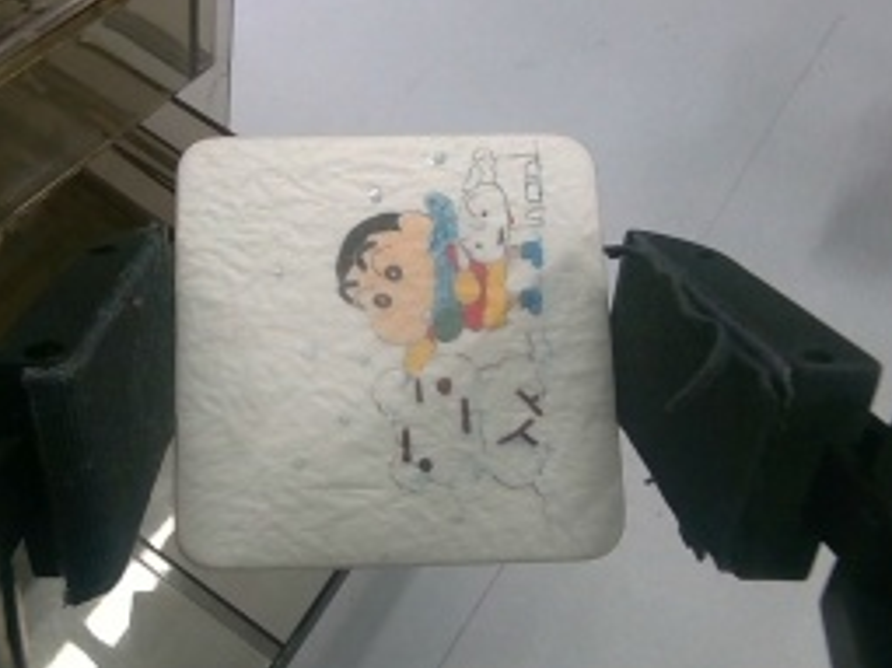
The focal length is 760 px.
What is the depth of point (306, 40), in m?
0.264
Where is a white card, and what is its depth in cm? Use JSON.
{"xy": [397, 347], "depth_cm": 10.8}
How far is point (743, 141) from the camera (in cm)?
28.2
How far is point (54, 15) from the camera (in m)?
0.108
